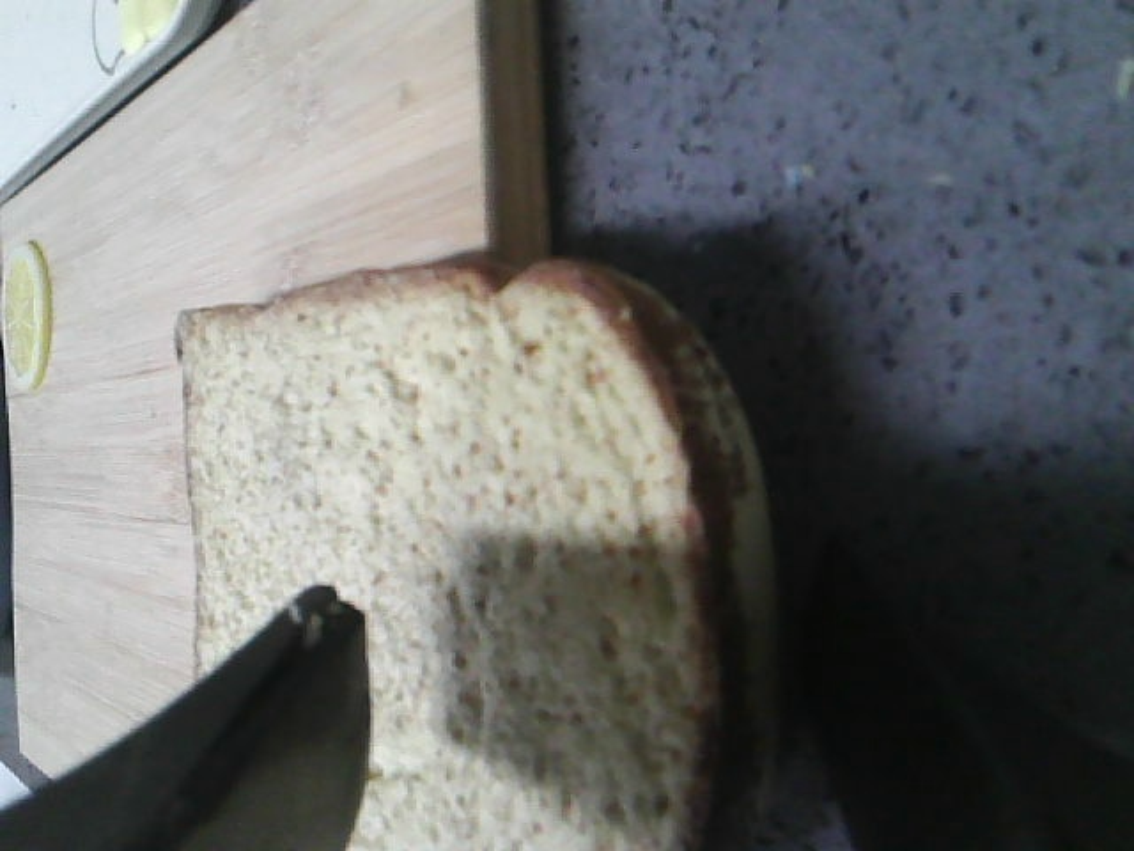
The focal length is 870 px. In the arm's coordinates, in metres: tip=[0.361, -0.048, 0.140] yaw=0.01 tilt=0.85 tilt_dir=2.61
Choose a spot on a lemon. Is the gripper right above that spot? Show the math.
Lemon: pixel (25, 275)
Spot straight below the gripper: (592, 642)
Error right in the image ≈ -0.309 m
Error up in the image ≈ 0.095 m
Image right, in the arm's axes = (cos(yaw), sin(yaw)) = (cos(0.01), sin(0.01)) = (1.000, 0.010)
Image up, in the arm's axes = (-sin(yaw), cos(yaw)) = (-0.010, 1.000)
Move = error right * image right + error up * image up = -0.309 * (1.000, 0.010) + 0.095 * (-0.010, 1.000) = (-0.310, 0.092) m
Goal = tip + move = (0.361, -0.048) + (-0.310, 0.092) = (0.051, 0.044) m
Length of the move = sqrt((-0.310)^2 + 0.092^2) = 0.323 m
Lined up (within 0.02 m)? 0.323 >= 0.02, so no
